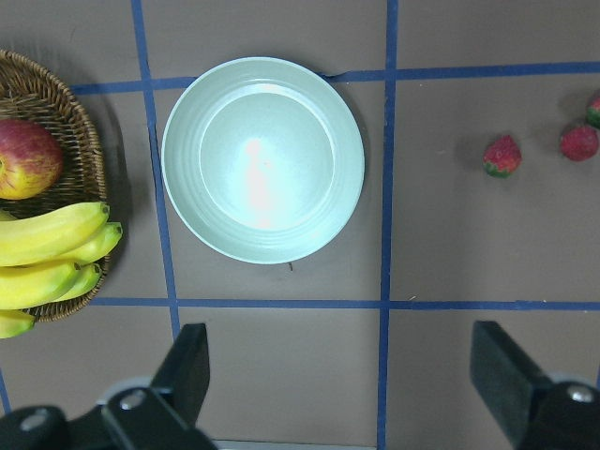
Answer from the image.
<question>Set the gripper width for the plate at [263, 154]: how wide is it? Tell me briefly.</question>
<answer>Around 196 millimetres across.</answer>
